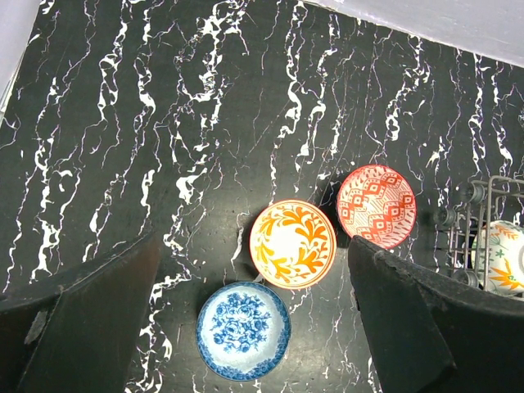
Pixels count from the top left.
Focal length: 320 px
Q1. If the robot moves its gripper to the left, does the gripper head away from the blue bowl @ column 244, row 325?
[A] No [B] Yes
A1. [A] No

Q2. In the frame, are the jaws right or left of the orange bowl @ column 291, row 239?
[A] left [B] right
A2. [A] left

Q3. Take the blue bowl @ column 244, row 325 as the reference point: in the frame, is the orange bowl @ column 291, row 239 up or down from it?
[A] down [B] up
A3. [B] up

